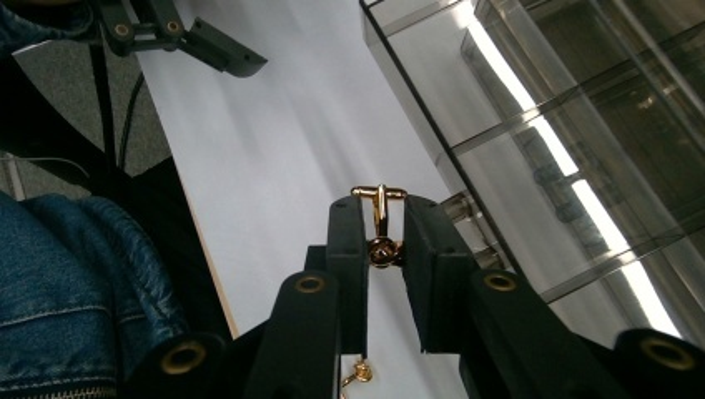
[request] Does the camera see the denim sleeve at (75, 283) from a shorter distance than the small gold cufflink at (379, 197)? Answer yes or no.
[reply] No
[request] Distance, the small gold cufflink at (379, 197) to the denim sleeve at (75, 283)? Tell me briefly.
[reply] ~23.7 centimetres
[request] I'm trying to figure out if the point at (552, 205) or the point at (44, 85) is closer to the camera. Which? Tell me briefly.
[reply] The point at (552, 205).
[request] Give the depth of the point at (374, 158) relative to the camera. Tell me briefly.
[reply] It's 24.2 centimetres away.
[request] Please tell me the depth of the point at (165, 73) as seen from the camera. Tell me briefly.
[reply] The point at (165, 73) sits about 26.3 centimetres away.
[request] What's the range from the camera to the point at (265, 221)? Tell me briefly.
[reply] Maybe 23.7 centimetres.
